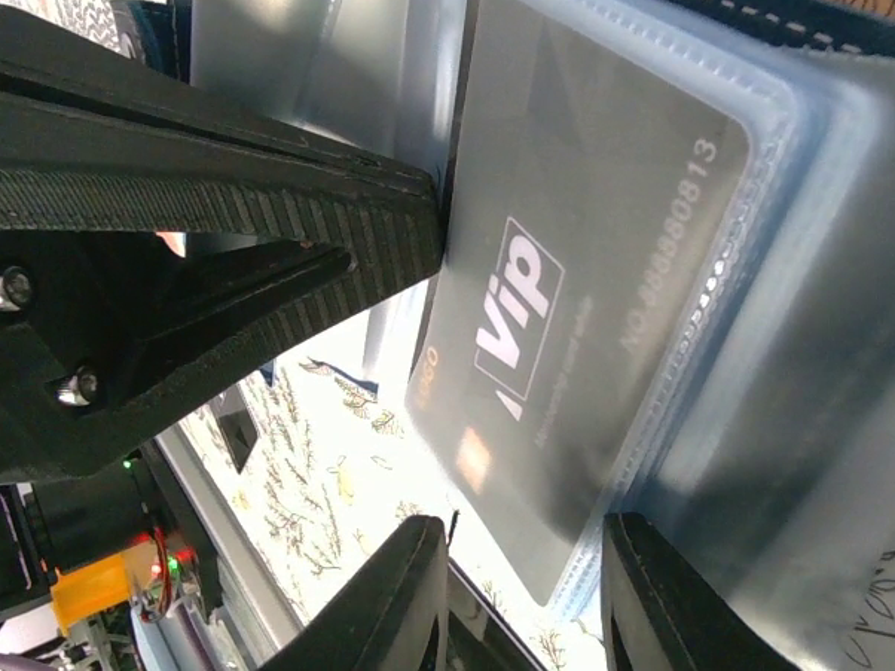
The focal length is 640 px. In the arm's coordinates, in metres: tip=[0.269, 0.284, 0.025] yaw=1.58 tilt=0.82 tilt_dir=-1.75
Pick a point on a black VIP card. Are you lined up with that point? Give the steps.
Black VIP card: at (598, 161)
Going straight down, the gripper lands at: (560, 530)
Error right in the image ≈ 0.008 m
Error up in the image ≈ 0.056 m
Image right, in the arm's axes = (cos(yaw), sin(yaw)) = (cos(1.58), sin(1.58)) = (-0.009, 1.000)
Image up, in the arm's axes = (-sin(yaw), cos(yaw)) = (-1.000, -0.009)
Move = error right * image right + error up * image up = 0.008 * (-0.009, 1.000) + 0.056 * (-1.000, -0.009) = (-0.056, 0.007) m
New position = tip + move = (0.269, 0.284) + (-0.056, 0.007) = (0.213, 0.291) m
Length of the move = sqrt((-0.056)^2 + 0.007^2) = 0.056 m
Lined up (within 0.02 m)? 0.056 >= 0.02, so no
